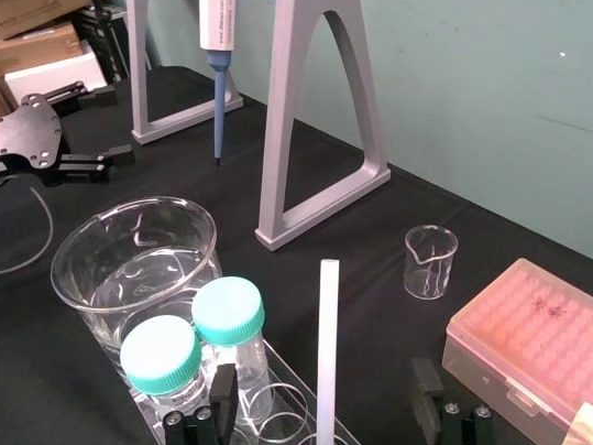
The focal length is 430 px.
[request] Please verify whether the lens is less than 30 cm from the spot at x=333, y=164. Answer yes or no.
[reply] No.
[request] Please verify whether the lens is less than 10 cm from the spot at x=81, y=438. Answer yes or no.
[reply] No.
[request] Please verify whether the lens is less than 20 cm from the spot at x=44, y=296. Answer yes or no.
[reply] No.
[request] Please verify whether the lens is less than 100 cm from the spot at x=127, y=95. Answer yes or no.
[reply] Yes.
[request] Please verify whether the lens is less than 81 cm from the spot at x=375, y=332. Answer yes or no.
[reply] Yes.
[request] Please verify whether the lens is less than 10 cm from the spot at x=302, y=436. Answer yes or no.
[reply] No.
